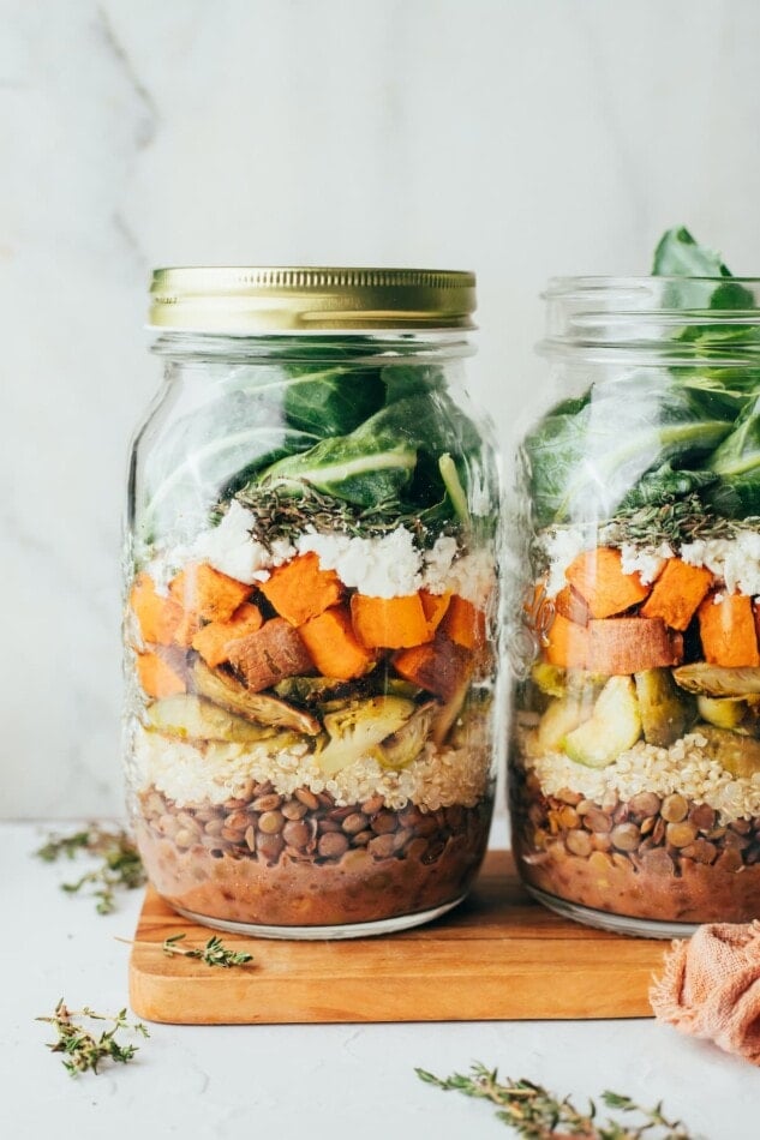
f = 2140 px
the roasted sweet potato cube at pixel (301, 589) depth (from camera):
56.0 cm
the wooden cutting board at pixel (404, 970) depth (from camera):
57.3 cm
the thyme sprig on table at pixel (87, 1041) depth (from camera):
54.9 cm
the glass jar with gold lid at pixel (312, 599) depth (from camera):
56.1 cm
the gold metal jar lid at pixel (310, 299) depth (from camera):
55.5 cm
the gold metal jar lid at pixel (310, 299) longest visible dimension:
8.4 cm
